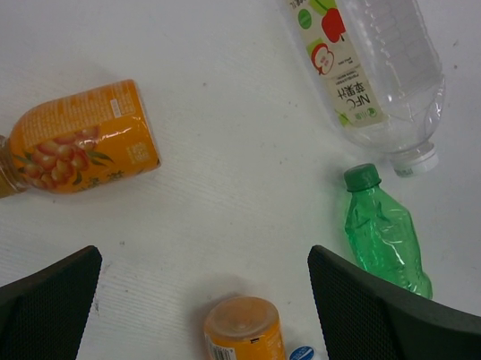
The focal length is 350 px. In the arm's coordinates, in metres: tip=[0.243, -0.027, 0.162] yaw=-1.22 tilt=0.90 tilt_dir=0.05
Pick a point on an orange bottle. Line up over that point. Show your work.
Orange bottle: at (70, 138)
Going straight down, the gripper lands at: (142, 241)
Error right in the image: about -0.055 m
Error up in the image: about 0.069 m
Image right, in the arm's axes = (cos(yaw), sin(yaw)) = (cos(-1.22), sin(-1.22)) = (0.344, -0.939)
Image up, in the arm's axes = (-sin(yaw), cos(yaw)) = (0.939, 0.344)
Move = error right * image right + error up * image up = -0.055 * (0.344, -0.939) + 0.069 * (0.939, 0.344) = (0.046, 0.075) m
New position = tip + move = (0.243, -0.027) + (0.046, 0.075) = (0.289, 0.048) m
Distance to move = sqrt(0.046^2 + 0.075^2) = 0.088 m
Already lined up (within 0.02 m)? 0.088 >= 0.02, so no
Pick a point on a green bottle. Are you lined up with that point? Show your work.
Green bottle: at (383, 236)
Going straight down, the gripper lands at: (142, 241)
Error right in the image: about 0.216 m
Error up in the image: about 0.003 m
Image right, in the arm's axes = (cos(yaw), sin(yaw)) = (cos(-1.22), sin(-1.22)) = (0.344, -0.939)
Image up, in the arm's axes = (-sin(yaw), cos(yaw)) = (0.939, 0.344)
Move = error right * image right + error up * image up = 0.216 * (0.344, -0.939) + 0.003 * (0.939, 0.344) = (0.077, -0.202) m
New position = tip + move = (0.243, -0.027) + (0.077, -0.202) = (0.320, -0.229) m
Distance to move = sqrt(0.077^2 + (-0.202)^2) = 0.216 m
Lined up (within 0.02 m)? 0.216 >= 0.02, so no
